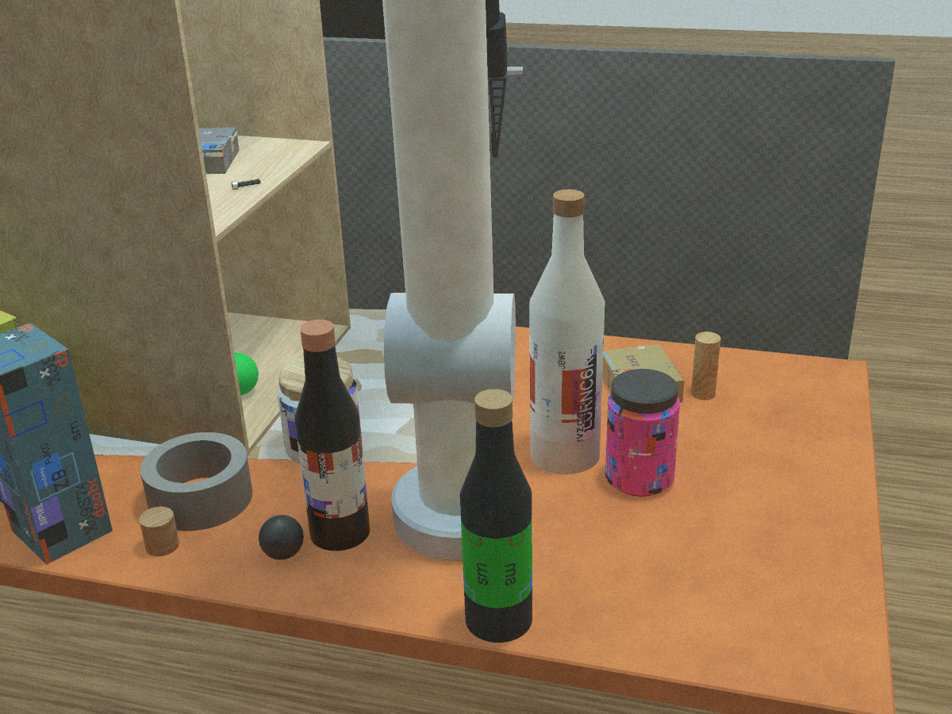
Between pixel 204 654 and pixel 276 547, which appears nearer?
pixel 276 547

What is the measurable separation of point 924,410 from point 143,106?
1.888 meters

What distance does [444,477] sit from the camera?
3.409 feet

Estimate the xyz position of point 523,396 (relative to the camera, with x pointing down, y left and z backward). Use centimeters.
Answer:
(4.7, -5.7, -131.2)

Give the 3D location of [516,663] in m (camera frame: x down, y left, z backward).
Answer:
(0.265, -0.035, -0.953)

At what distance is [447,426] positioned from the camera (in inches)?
39.73

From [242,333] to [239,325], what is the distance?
24 millimetres

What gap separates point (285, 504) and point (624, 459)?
1.157ft

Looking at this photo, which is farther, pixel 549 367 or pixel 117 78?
pixel 549 367

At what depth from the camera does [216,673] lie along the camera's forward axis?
1766mm

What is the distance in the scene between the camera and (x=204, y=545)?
3.563 feet

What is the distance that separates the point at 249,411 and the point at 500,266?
658mm

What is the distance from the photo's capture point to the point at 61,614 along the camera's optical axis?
1896mm

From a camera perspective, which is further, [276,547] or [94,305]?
[94,305]

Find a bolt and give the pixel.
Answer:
[244, 183]

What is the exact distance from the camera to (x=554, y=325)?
1.087 metres

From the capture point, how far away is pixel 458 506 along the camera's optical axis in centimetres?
105.3

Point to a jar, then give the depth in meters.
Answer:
(642, 431), 1.089 meters

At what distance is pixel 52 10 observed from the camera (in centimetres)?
101.3
